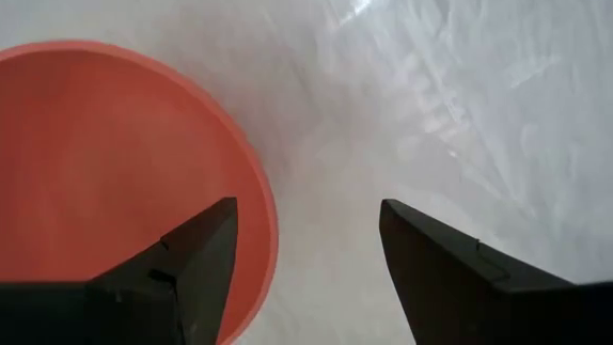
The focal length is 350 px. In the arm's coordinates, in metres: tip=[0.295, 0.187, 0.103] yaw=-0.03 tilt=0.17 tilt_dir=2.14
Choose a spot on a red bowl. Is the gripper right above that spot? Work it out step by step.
Red bowl: pixel (87, 149)
Spot straight below the gripper: (308, 148)
Offset right in the image ≈ -0.124 m
Offset up in the image ≈ 0.003 m
Image right, in the arm's axes = (cos(yaw), sin(yaw)) = (cos(-0.03), sin(-0.03)) = (1.000, -0.030)
Image up, in the arm's axes = (-sin(yaw), cos(yaw)) = (0.030, 1.000)
Move = offset right · image right + offset up · image up = -0.124 · (1.000, -0.030) + 0.003 · (0.030, 1.000) = (-0.124, 0.007) m
Goal = tip + move = (0.295, 0.187) + (-0.124, 0.007) = (0.171, 0.194) m
Distance to move = √((-0.124)² + 0.007²) = 0.124 m
Lined up (within 0.02 m)? 0.124 ≥ 0.02, so no
